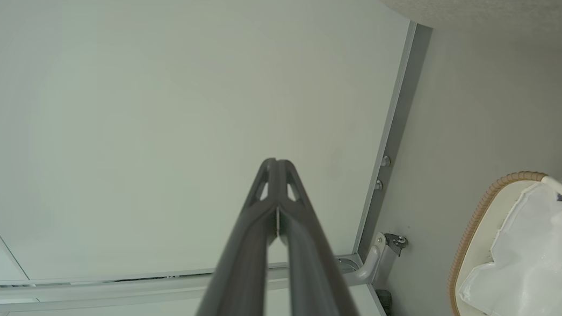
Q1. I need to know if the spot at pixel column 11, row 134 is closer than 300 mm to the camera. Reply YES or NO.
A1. NO

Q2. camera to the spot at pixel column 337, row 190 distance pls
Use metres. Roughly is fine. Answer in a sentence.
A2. Looking through the camera, the spot at pixel column 337, row 190 is about 0.91 m away.

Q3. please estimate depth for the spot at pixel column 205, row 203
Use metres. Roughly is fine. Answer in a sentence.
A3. The spot at pixel column 205, row 203 has a depth from the camera of 0.83 m.

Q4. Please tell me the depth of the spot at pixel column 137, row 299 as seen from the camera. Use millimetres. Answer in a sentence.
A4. The camera is separated from the spot at pixel column 137, row 299 by 864 mm.

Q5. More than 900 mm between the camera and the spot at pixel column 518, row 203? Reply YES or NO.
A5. NO

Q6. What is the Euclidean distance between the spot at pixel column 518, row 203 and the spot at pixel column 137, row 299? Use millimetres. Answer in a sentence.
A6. A string stretched from the spot at pixel column 518, row 203 to the spot at pixel column 137, row 299 would measure 1051 mm.

